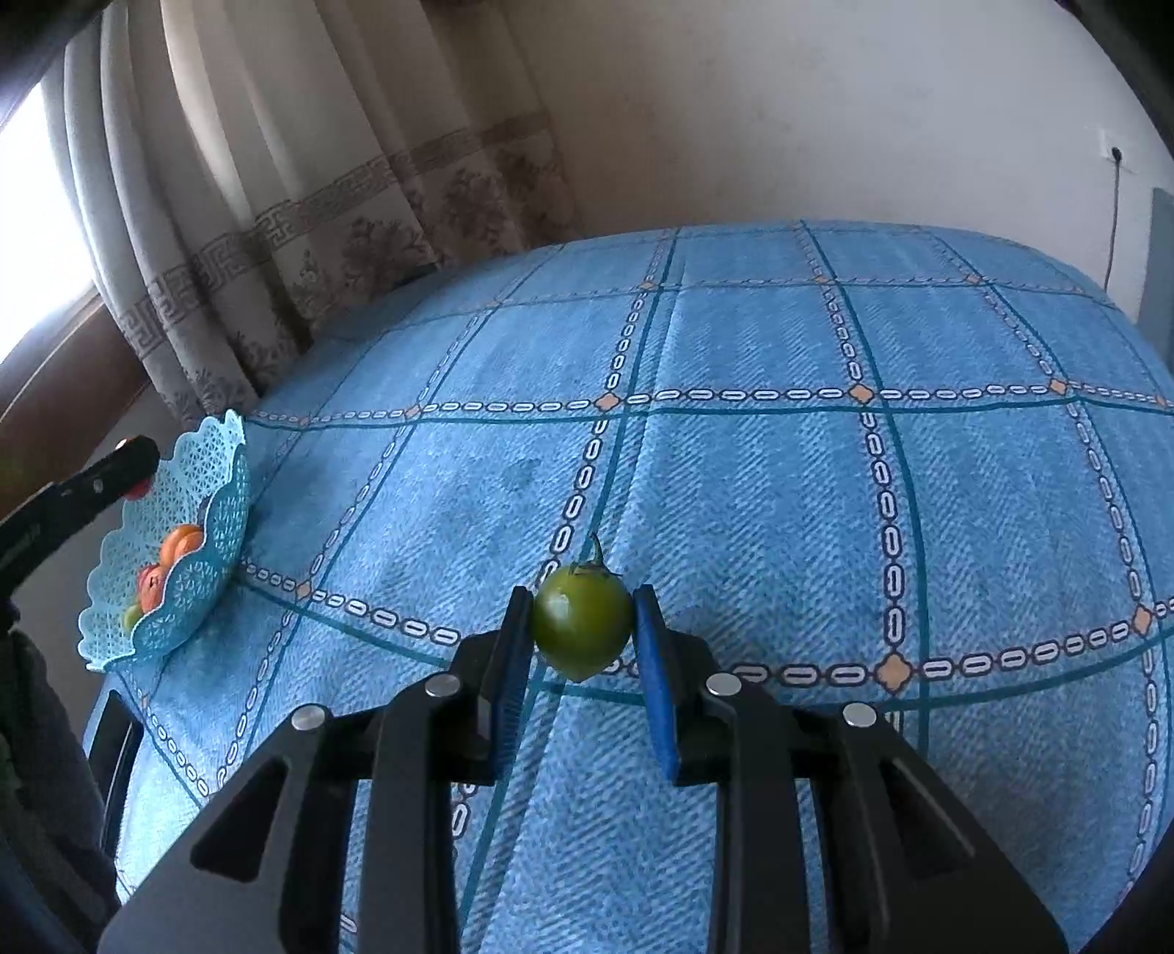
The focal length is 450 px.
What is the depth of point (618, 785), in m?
0.110
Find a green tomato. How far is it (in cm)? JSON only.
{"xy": [585, 617], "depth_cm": 10.9}
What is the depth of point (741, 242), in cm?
32.9
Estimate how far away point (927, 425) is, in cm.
15.6
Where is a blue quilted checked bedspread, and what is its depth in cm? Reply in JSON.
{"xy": [882, 461], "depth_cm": 15.4}
